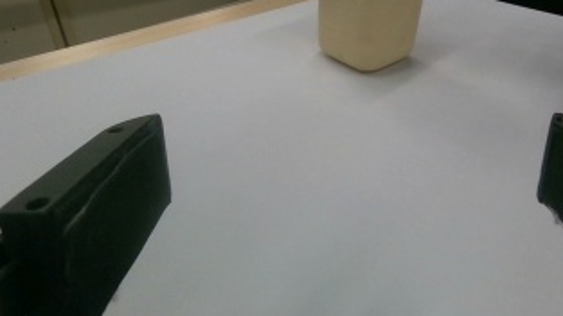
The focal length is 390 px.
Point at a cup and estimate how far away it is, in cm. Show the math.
Location: (371, 2)
Edges: (318, 3), (419, 7)
Size in the image = √((419 − 318)² + (7 − 3)²) = 101 px
True size ≈ 9.7 cm
Depth = focal length × true size / size in the image = 390 × 9.7 / 101 = 37.5 cm
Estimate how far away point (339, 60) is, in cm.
39.7
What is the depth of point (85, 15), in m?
1.385
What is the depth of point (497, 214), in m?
0.238
